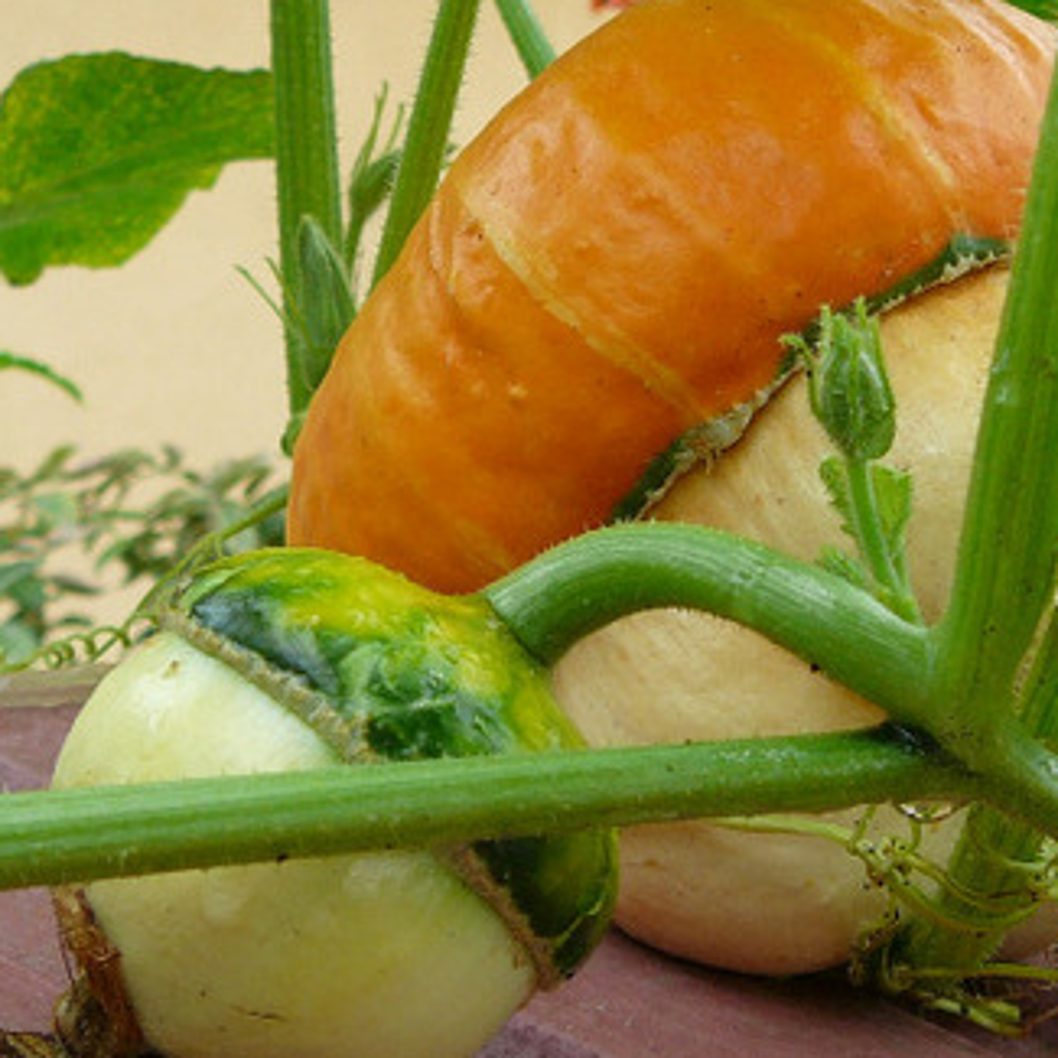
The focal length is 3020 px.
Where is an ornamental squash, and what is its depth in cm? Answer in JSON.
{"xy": [682, 366], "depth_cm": 64.5}
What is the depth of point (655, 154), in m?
0.650
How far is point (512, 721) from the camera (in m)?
0.551
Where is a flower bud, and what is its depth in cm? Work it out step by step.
Pixel: (851, 385)
Edges: (841, 314), (864, 460)
Apparent size = sqrt((864 - 841)^2 + (460 - 314)^2) = 148 px
True size: about 2.6 cm
Distance from the camera = focal length * true size / apparent size = 3020 * 2.6 / 148 = 53.1 cm
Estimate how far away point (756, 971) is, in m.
0.684
